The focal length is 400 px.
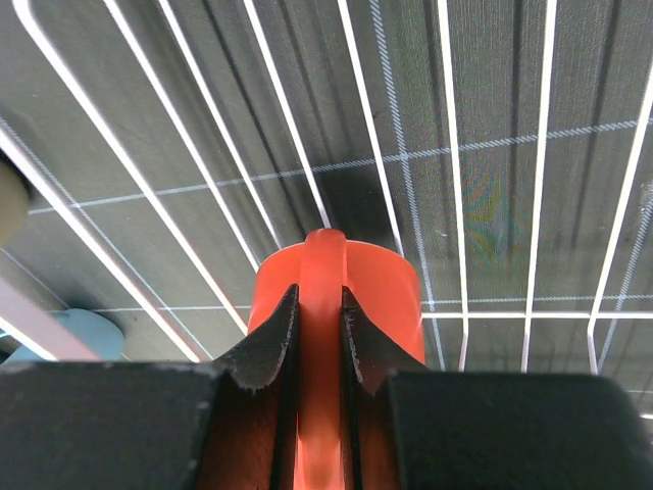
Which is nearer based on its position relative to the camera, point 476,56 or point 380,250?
point 476,56

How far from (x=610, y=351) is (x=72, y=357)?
29.8 centimetres

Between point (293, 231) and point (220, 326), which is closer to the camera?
point (293, 231)

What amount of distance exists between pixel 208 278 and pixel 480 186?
0.191 meters

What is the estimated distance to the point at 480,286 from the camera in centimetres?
23.7

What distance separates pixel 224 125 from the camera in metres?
0.192

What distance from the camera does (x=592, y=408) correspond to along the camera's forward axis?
0.032 m

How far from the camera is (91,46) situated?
17.6 centimetres

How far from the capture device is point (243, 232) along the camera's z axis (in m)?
0.244

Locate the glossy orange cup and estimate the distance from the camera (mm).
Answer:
[393, 306], 170 mm

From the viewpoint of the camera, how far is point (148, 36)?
16.8 cm

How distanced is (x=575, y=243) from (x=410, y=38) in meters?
0.133

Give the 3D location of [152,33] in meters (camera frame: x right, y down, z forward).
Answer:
(-0.074, -0.089, 0.167)

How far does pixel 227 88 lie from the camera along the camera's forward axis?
0.178 metres

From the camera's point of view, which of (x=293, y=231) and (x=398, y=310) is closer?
(x=398, y=310)

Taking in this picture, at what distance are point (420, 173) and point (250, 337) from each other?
12.7cm

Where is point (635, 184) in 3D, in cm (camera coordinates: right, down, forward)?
(13.5, -2.6, 17.3)

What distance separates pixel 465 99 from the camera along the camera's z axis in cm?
16.2
